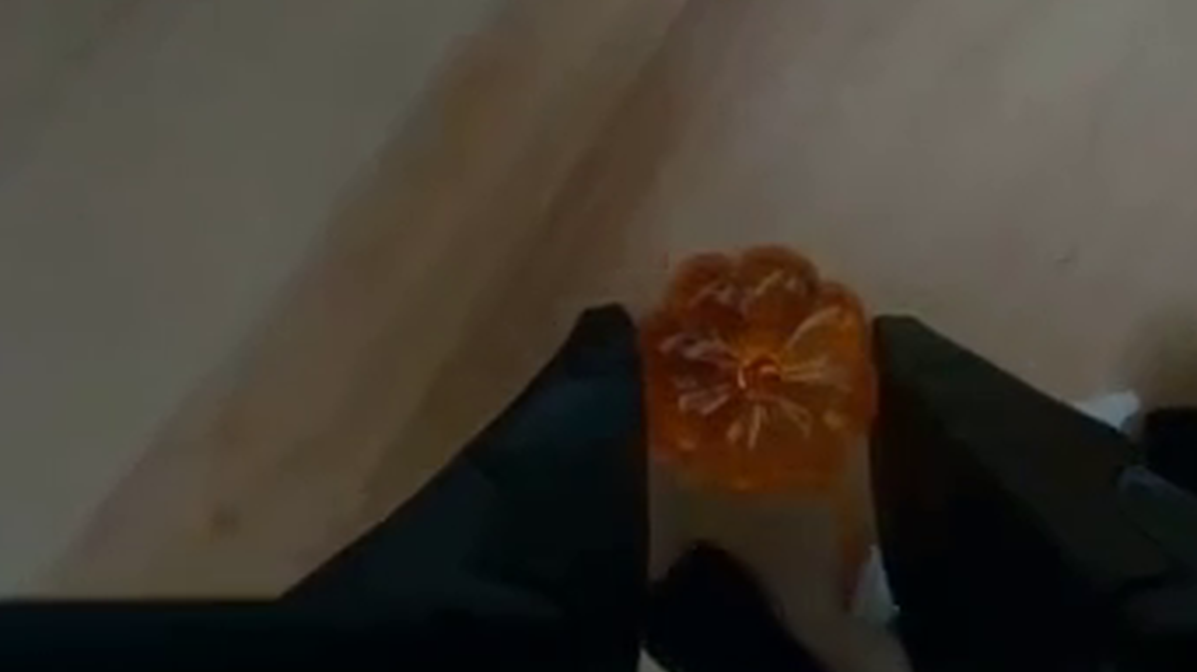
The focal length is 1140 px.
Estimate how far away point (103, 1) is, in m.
0.102
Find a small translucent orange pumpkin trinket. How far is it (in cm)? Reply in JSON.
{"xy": [757, 330], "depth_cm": 10.3}
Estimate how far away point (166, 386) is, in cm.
10.4
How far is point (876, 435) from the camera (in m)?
0.100
